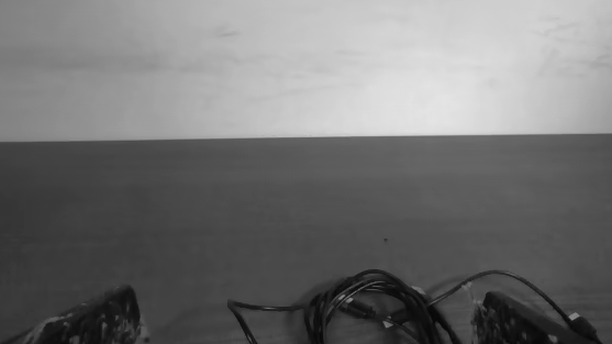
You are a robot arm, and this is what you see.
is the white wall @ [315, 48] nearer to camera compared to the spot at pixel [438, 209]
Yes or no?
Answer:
No
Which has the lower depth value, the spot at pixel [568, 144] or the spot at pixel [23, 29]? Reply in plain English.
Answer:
The spot at pixel [23, 29] is nearer the lens.
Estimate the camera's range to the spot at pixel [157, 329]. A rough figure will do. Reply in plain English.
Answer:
It's roughly 28 centimeters from the lens.
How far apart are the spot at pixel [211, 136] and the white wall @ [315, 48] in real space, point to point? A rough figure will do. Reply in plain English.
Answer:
About 23 centimeters, straight-line.
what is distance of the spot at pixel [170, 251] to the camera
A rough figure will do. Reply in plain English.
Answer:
It's 36 centimeters away.
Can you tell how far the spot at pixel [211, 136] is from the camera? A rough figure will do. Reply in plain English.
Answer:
Approximately 62 centimeters.
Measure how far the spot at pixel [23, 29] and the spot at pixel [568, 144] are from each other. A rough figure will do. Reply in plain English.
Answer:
roughly 91 centimeters
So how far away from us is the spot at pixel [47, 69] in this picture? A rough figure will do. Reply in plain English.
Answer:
Depth: 55 centimeters.
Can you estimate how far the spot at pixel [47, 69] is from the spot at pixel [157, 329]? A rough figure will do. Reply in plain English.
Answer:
Best guess: 47 centimeters.
